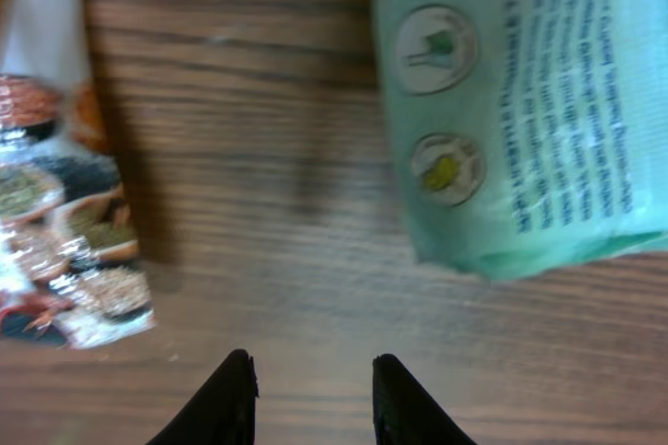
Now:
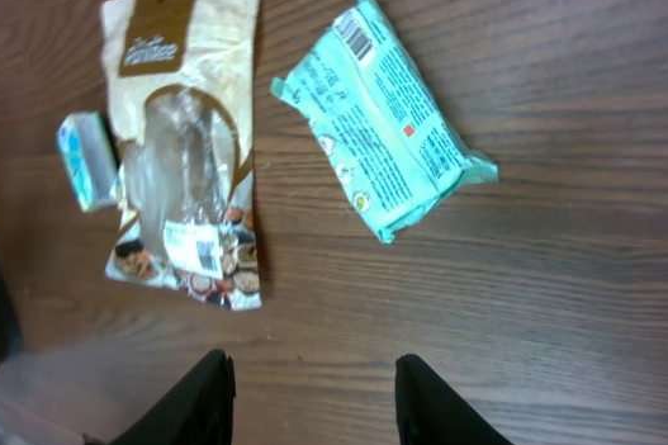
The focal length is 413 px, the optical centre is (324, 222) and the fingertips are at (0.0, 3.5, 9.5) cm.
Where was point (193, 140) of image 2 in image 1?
out of view
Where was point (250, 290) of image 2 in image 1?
[124, 309]
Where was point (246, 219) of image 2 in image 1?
[78, 121]
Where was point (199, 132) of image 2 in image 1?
out of view
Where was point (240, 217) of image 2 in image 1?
[52, 112]
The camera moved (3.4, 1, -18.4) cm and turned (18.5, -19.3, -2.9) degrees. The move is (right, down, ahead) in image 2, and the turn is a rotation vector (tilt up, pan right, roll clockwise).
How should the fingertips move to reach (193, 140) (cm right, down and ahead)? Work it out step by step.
In image 1: out of view, so can't triangulate
Depth by eye ≈ 27.9 cm
Right of the camera = (x - centre x) · depth / focal length = (193 - 324) · 27.9 / 413 = -8.8 cm
Down from the camera = (y - centre y) · depth / focal length = (140 - 222) · 27.9 / 413 = -5.5 cm
Offset = (right, down, depth) - fingertips = (-8.8, -5.5, 27.9) - (0.0, 3.5, 9.5) = (-8.8, -9.0, 18.4) cm
Between the fingers? no
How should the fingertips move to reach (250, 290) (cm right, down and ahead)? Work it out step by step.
In image 1: (124, 309)
Lens distortion: small
Without the rotation = (124, 309) rotated by (-18.5, 19.3, 2.9) degrees = (257, 439)
Parallax in y = 439 - 290 = 149 px
Pixels from centre = 439 - 222 = 217 px
Depth = (focal length · move down - pixels from centre · move ahead) / parallax = (413 · 1 - 217 · (-18.4)) / 149 = (413 - (-3992.8)) / 149 = 4405.8 / 149 = 29.6 cm
Right of the camera = (x - centre x) · depth / focal length = (250 - 324) · 29.6 / 413 = -5.3 cm
Down from the camera = (y - centre y) · depth / focal length = (290 - 222) · 29.6 / 413 = 4.9 cm
Offset = (right, down, depth) - fingertips = (-5.3, 4.9, 29.6) - (0.0, 3.5, 9.5) = (-5.3, 1.4, 20.1) cm
Between the fingers? no
